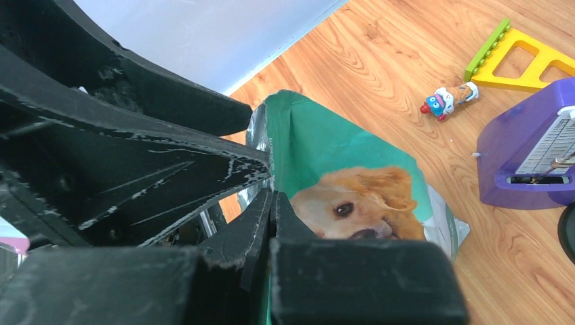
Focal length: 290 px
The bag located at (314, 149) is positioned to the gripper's right.
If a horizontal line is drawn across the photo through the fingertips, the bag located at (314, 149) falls above it.
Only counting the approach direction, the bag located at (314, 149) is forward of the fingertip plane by 29 millimetres.
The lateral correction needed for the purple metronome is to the right.
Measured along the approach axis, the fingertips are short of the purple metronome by 109 millimetres.
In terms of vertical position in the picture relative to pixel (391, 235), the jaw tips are further up.
